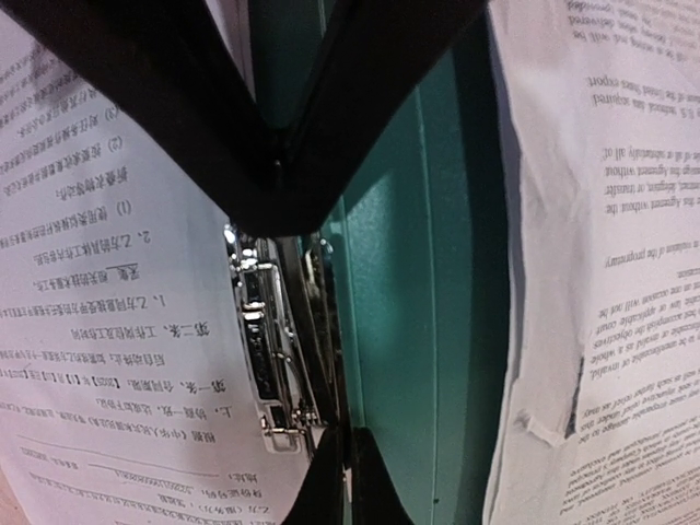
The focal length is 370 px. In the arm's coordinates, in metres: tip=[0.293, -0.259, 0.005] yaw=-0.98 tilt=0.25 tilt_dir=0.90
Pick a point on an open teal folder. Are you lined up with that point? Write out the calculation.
Open teal folder: at (427, 328)
Where the gripper would land: (348, 433)
Gap right in the image ≈ 0.020 m
Gap up in the image ≈ 0.034 m
Image right, in the arm's axes = (cos(yaw), sin(yaw)) = (cos(-0.98), sin(-0.98)) = (0.557, -0.830)
Image up, in the arm's axes = (-sin(yaw), cos(yaw)) = (0.830, 0.557)
Move = gap right · image right + gap up · image up = 0.020 · (0.557, -0.830) + 0.034 · (0.830, 0.557) = (0.039, 0.002) m
Target = tip + move = (0.293, -0.259) + (0.039, 0.002) = (0.332, -0.257) m
Length of the move = √(0.039² + 0.002²) = 0.039 m
Lined up (within 0.02 m)? 0.039 ≥ 0.02, so no
